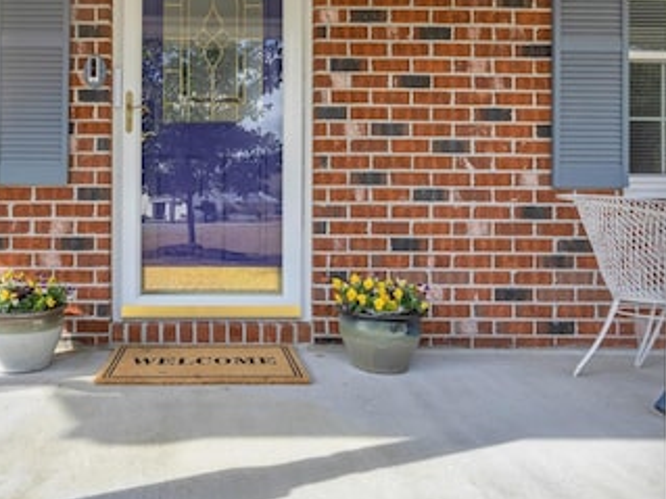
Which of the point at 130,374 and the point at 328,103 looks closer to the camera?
the point at 130,374

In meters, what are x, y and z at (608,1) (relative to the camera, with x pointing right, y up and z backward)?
(1.39, 1.30, -3.46)

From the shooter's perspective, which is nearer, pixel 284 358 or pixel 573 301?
pixel 284 358

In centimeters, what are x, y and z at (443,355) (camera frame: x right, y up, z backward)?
(52, -52, -334)

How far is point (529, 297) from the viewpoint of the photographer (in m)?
3.55

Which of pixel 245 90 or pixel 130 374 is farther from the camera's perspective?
pixel 245 90

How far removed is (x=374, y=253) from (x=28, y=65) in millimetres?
2042

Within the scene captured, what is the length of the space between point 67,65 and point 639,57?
3052 mm

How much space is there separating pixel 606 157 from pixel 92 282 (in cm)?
274

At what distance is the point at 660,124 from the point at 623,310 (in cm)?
103

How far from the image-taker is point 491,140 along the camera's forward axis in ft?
11.3

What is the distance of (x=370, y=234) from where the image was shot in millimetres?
3360

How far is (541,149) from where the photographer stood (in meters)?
3.50

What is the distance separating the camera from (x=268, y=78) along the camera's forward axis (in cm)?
328

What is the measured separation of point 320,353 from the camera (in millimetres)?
3214

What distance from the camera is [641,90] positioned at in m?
3.69

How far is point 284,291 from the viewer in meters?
3.36

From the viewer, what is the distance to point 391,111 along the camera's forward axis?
10.9ft

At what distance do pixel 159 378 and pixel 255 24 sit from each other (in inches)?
74.7

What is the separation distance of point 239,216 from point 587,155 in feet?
6.00

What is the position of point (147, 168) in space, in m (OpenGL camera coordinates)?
(-1.00, 0.44, -3.20)
